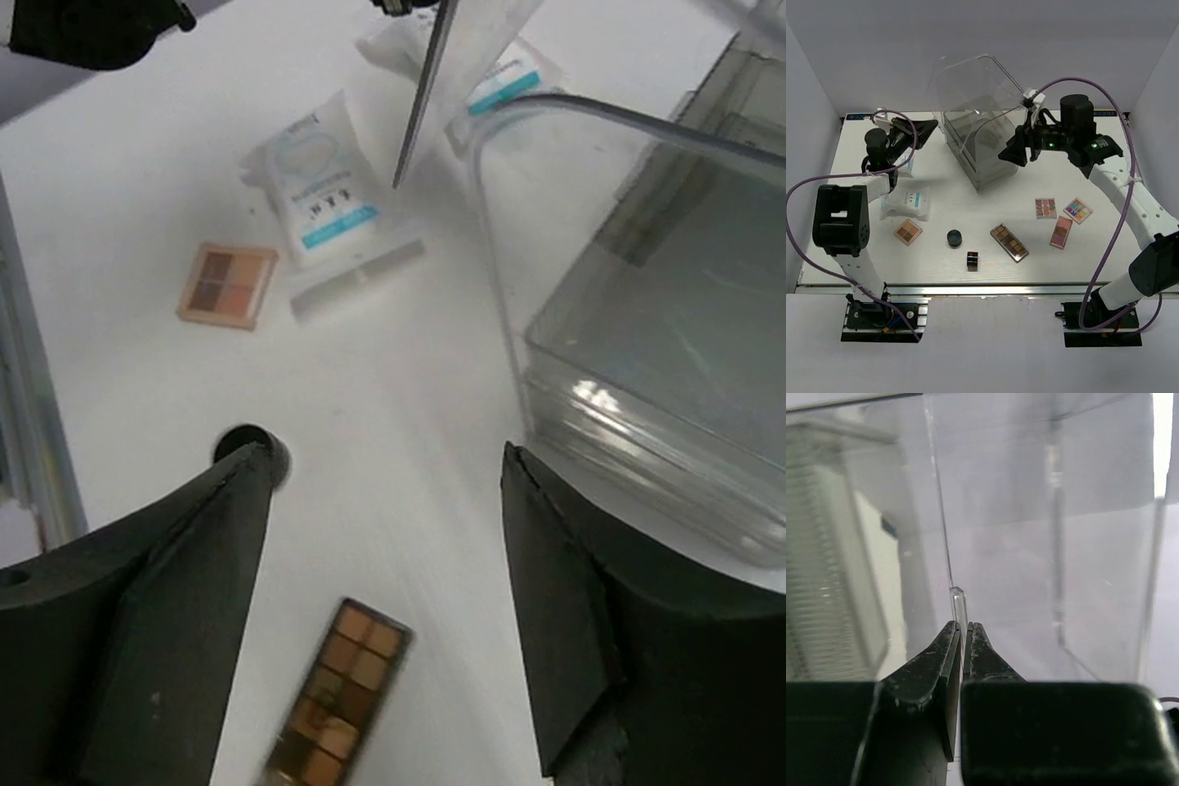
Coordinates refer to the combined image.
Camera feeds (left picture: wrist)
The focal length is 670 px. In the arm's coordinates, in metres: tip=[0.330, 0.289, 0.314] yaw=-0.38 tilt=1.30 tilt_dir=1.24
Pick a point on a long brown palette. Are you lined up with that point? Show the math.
Long brown palette: pixel (338, 692)
Going straight down, the gripper lands at: (493, 598)
Offset right in the image ≈ -0.098 m
Offset up in the image ≈ -0.055 m
Image right, in the arm's axes = (cos(yaw), sin(yaw)) = (cos(-0.38), sin(-0.38)) = (0.929, -0.371)
Image up, in the arm's axes = (-sin(yaw), cos(yaw)) = (0.371, 0.929)
Move = offset right · image right + offset up · image up = -0.098 · (0.929, -0.371) + (-0.055) · (0.371, 0.929) = (-0.111, -0.015) m
Target = tip + move = (0.330, 0.289) + (-0.111, -0.015) = (0.219, 0.274) m
Distance to move = √((-0.111)² + (-0.015)²) = 0.112 m
Lined up (within 0.02 m)? 0.112 ≥ 0.02, so no
